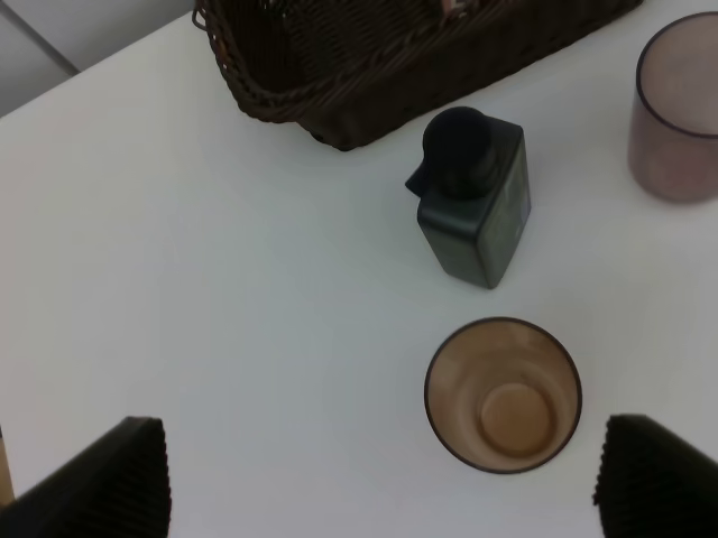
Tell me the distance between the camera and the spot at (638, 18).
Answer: 17.7 inches
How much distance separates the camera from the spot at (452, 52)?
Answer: 15.8 inches
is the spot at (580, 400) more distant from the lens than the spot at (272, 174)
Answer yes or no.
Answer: No
